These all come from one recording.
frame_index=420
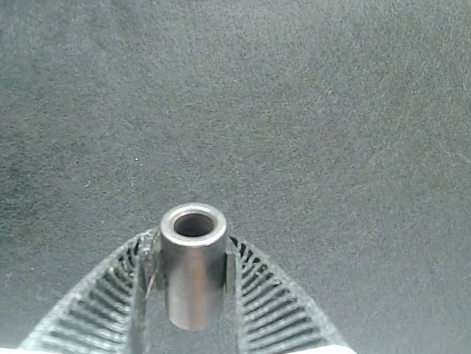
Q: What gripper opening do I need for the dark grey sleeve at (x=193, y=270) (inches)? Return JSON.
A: {"value_in": 0.8}
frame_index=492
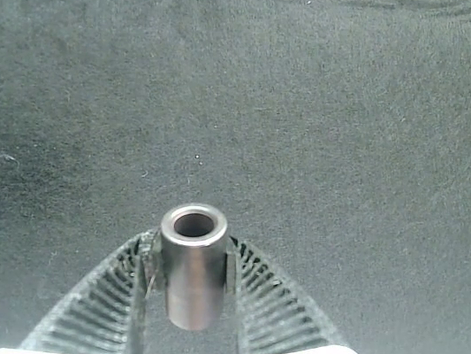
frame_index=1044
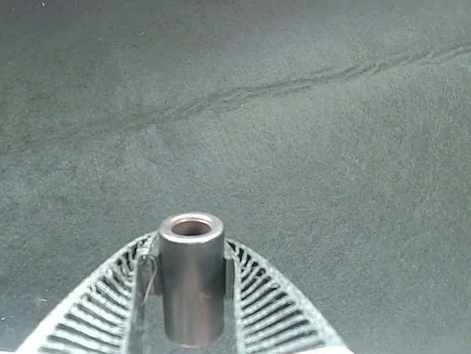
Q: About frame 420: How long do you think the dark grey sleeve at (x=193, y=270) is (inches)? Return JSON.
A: {"value_in": 1.6}
